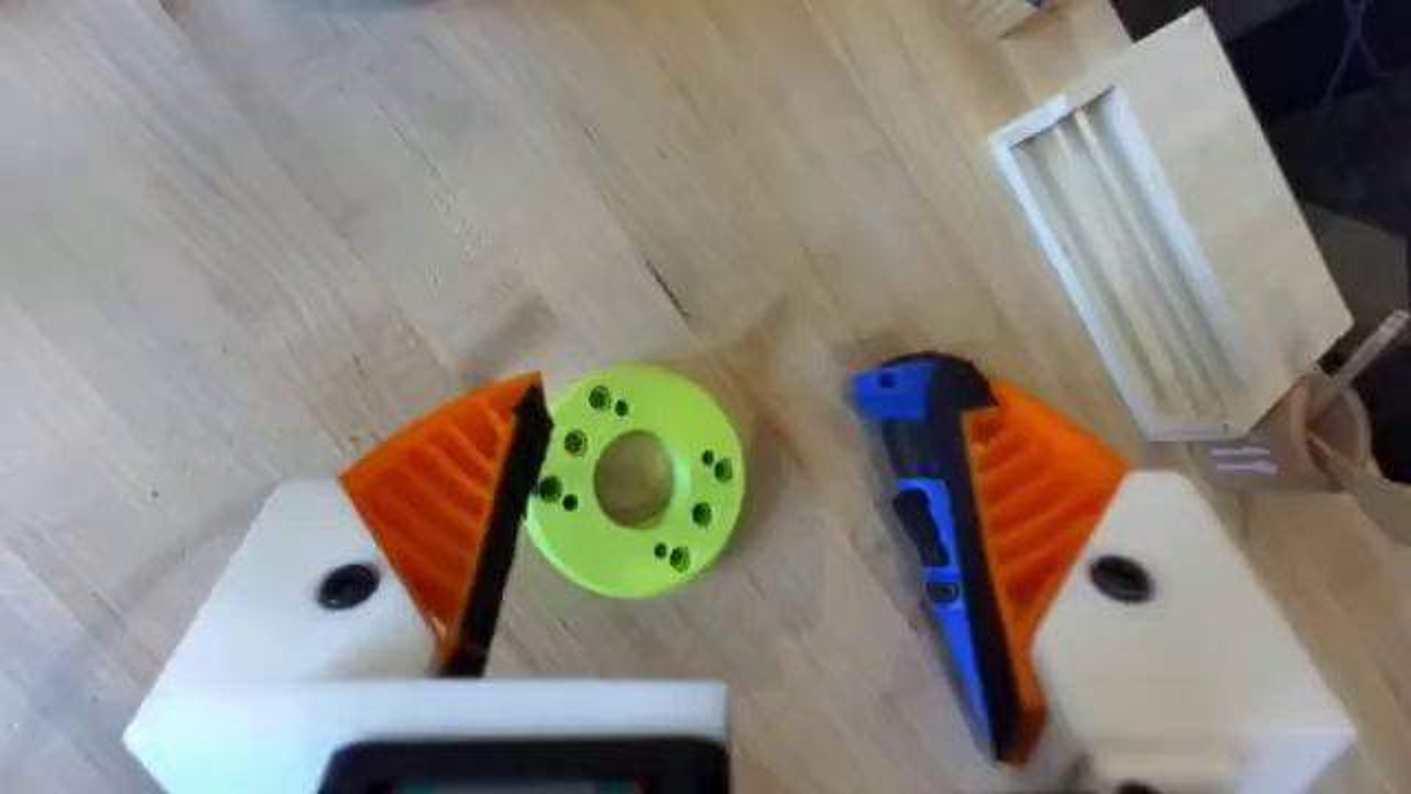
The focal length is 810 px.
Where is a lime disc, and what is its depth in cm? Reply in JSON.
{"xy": [633, 479], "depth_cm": 31.3}
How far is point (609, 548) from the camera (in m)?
0.293
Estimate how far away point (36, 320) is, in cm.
25.6
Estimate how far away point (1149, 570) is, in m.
0.118
